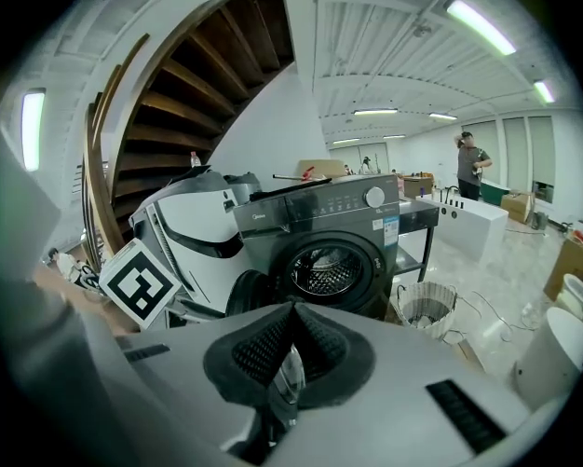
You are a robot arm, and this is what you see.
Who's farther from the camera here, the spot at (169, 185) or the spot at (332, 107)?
The spot at (332, 107).
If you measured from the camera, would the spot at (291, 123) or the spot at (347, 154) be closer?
The spot at (291, 123).
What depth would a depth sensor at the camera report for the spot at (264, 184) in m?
1.92 m.
